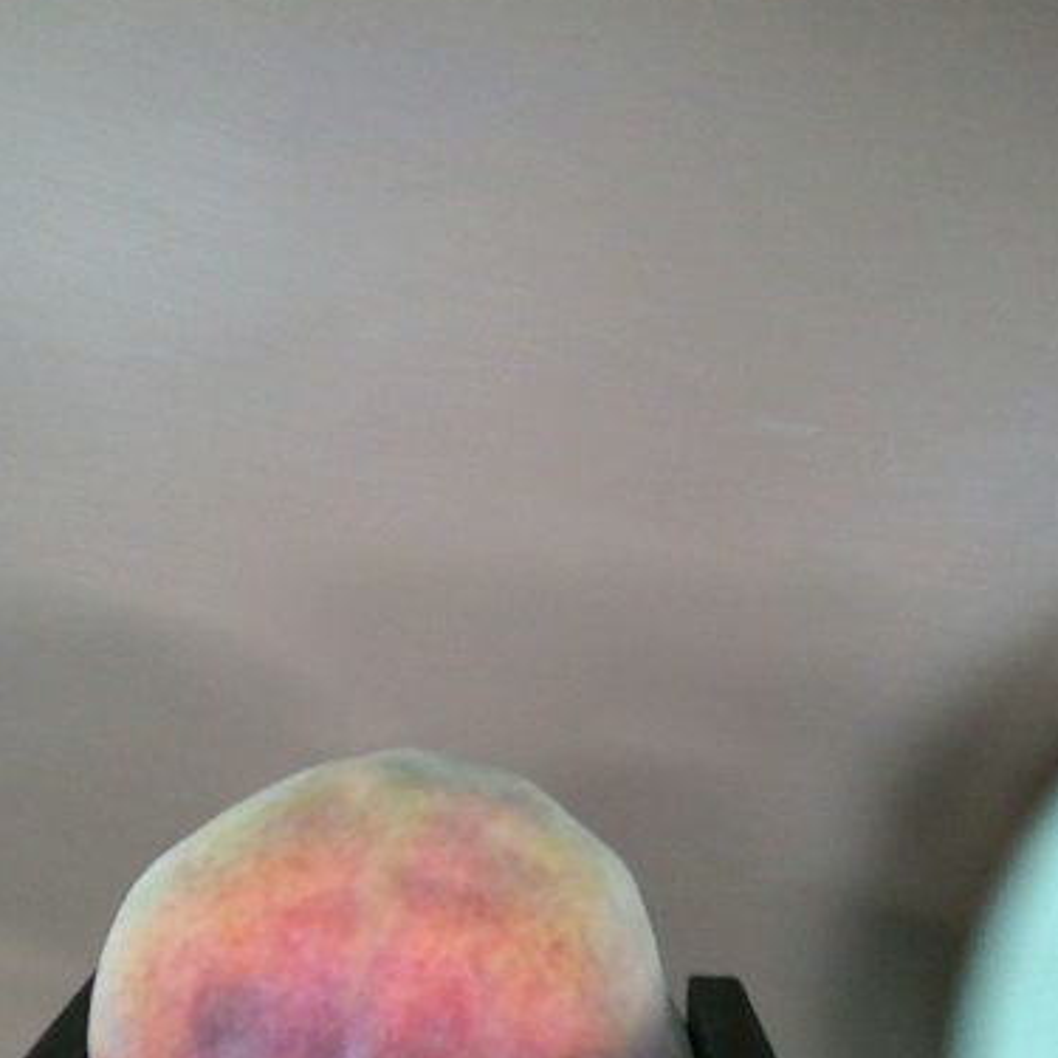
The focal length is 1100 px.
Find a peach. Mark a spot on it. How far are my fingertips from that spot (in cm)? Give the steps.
Where the fingertips would meet: at (426, 1014), depth: about 16.4 cm
Peach: at (399, 949), depth: about 11.3 cm
Ahead = object depth - fingertip depth = 11.3 - 16.4 = -5.1 cm
Right of the fingertips: about 0.1 cm
Down from the fingertips: about -2.5 cm
Distance = sqrt(ahead^2 + right^2 + down^2) = sqrt((-5.1)^2 + 0.1^2 + (-2.5)^2) = 5.7 cm
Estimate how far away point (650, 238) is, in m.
0.226
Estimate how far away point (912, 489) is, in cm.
23.2
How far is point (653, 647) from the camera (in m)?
0.237
